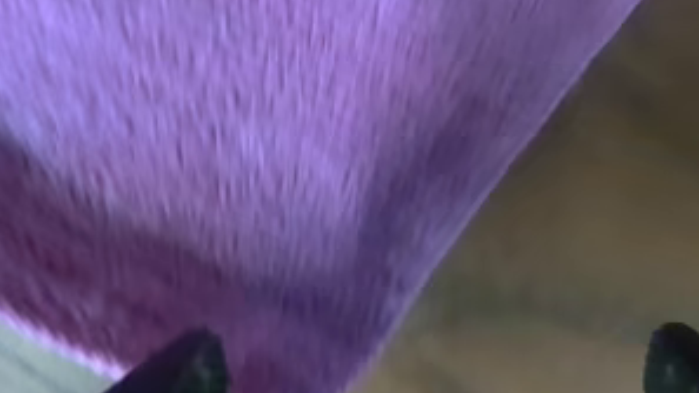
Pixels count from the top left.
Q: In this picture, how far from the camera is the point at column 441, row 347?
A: 148 mm
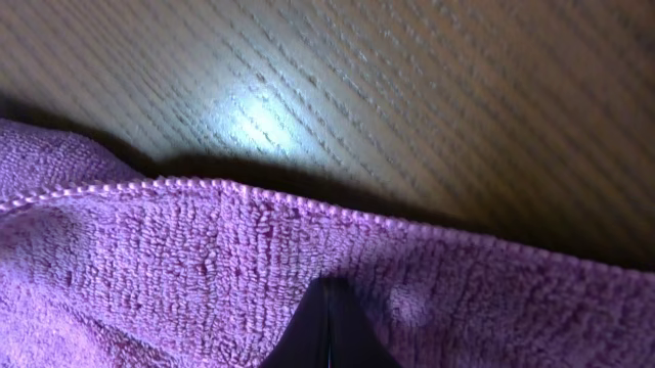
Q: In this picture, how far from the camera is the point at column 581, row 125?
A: 68 mm
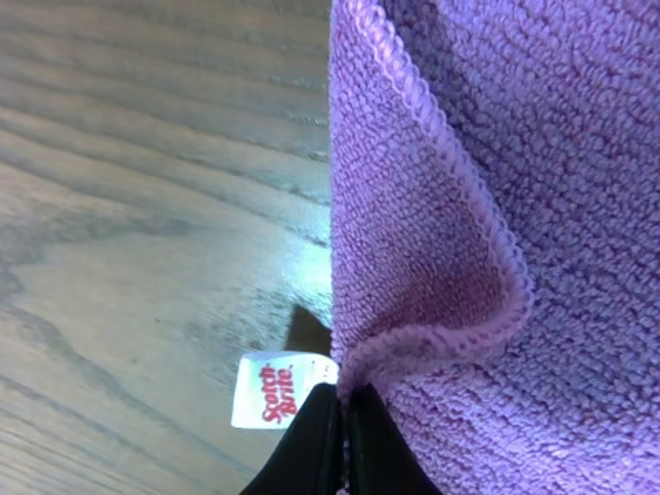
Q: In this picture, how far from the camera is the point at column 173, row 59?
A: 105 mm
